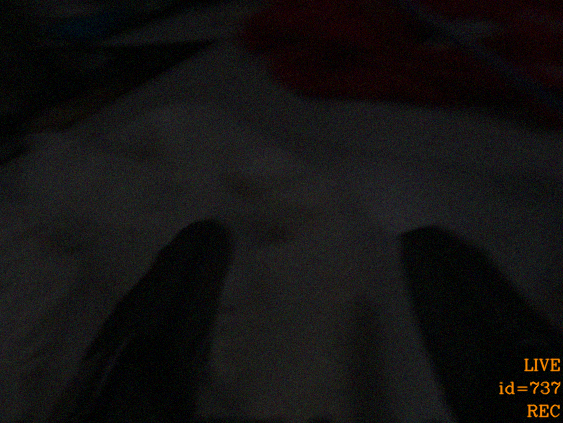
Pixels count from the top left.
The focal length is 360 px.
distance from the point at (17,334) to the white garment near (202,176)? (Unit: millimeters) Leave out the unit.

158

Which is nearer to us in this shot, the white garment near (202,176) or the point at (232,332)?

point at (232,332)

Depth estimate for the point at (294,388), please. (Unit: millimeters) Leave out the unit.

120

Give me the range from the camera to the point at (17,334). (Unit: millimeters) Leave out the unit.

223

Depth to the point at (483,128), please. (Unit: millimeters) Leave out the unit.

309

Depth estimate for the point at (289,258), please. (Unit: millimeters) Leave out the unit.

155

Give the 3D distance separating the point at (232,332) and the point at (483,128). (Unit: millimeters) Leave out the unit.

281

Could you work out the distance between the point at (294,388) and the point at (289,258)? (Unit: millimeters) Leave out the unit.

53

